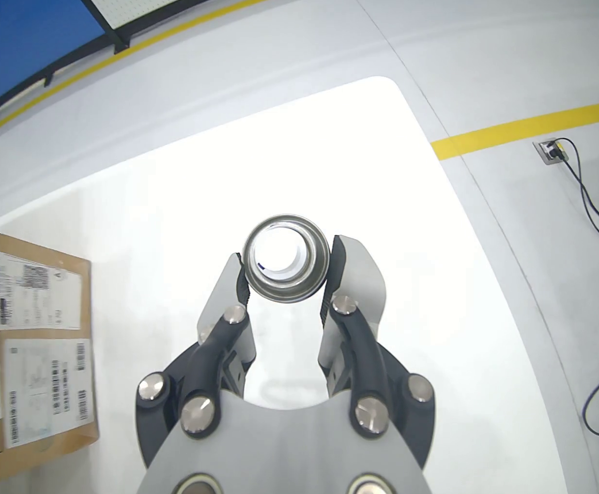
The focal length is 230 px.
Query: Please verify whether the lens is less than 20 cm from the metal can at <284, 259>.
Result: yes
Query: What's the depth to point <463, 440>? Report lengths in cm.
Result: 20.0 cm
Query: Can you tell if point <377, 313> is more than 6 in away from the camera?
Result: no
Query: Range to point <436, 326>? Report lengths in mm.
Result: 230 mm
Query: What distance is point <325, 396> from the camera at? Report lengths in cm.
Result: 23.0 cm
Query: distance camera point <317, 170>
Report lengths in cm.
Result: 29.9 cm
